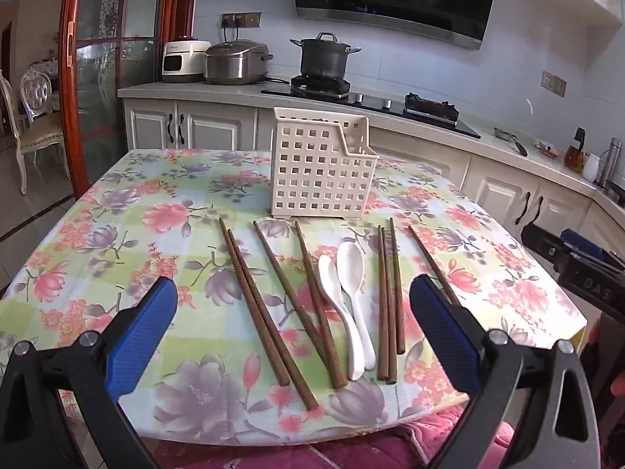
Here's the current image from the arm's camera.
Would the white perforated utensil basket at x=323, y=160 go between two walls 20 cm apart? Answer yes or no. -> yes
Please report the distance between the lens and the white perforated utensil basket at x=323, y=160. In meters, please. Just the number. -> 0.380
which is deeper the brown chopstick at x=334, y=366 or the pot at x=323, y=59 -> pot
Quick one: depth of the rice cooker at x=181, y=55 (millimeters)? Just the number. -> 1182
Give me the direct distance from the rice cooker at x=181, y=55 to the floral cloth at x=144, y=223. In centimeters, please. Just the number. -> 115.8
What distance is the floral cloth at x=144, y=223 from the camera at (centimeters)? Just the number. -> 36.7
